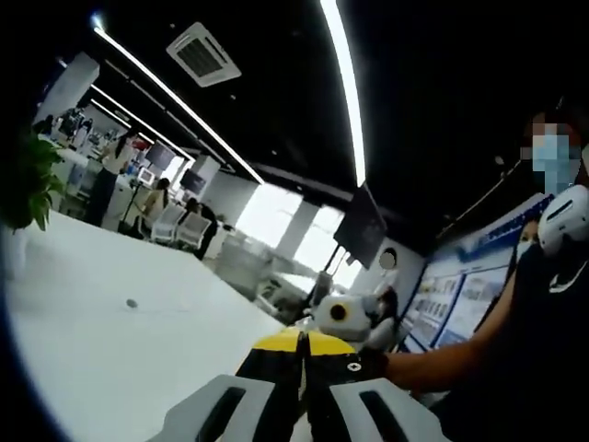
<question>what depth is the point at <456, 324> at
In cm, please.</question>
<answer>153.3 cm</answer>
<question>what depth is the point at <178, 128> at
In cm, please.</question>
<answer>428.7 cm</answer>
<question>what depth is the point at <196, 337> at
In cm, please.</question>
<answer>47.2 cm</answer>
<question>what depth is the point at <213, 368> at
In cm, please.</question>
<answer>38.7 cm</answer>
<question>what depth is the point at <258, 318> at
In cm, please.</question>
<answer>87.8 cm</answer>
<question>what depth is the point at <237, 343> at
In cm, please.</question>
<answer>57.5 cm</answer>
